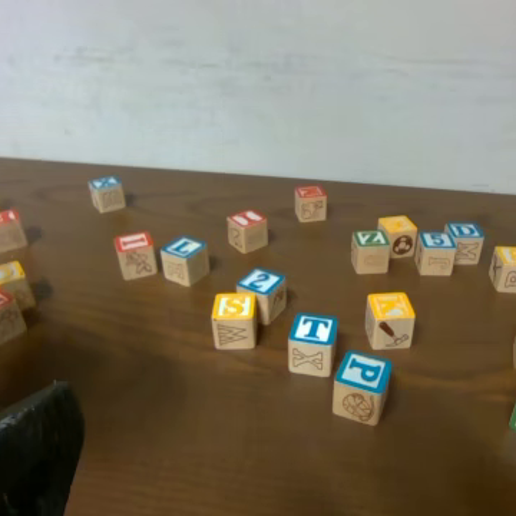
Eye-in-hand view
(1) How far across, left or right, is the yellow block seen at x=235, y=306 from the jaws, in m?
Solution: left: 0.058
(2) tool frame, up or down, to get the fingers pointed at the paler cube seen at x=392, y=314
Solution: down
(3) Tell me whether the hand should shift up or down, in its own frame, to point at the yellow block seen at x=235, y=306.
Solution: down
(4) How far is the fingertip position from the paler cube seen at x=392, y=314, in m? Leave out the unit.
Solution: 0.252
